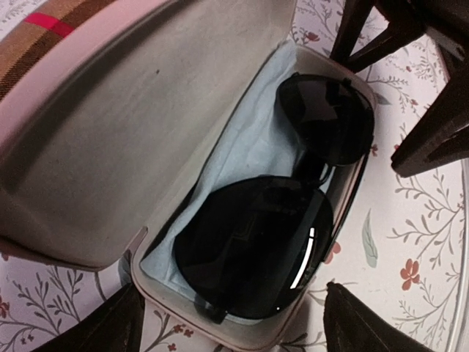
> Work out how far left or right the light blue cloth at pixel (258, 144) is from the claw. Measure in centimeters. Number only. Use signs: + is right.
1.2
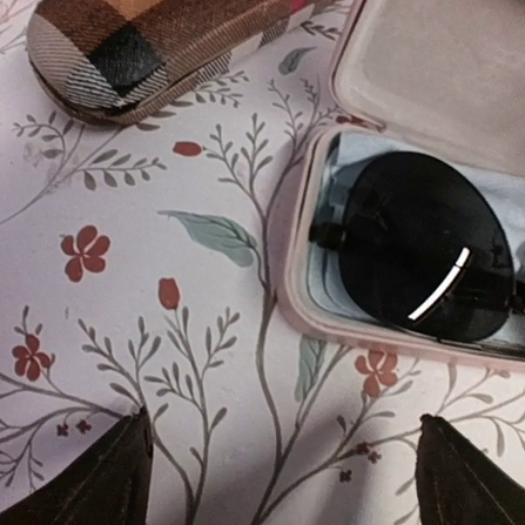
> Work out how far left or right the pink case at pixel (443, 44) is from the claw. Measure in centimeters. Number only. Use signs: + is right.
4.7
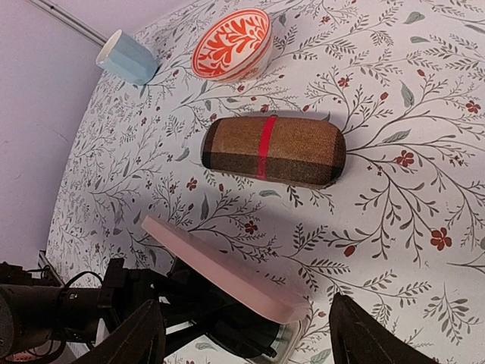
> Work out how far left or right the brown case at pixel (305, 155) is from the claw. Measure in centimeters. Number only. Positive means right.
5.1
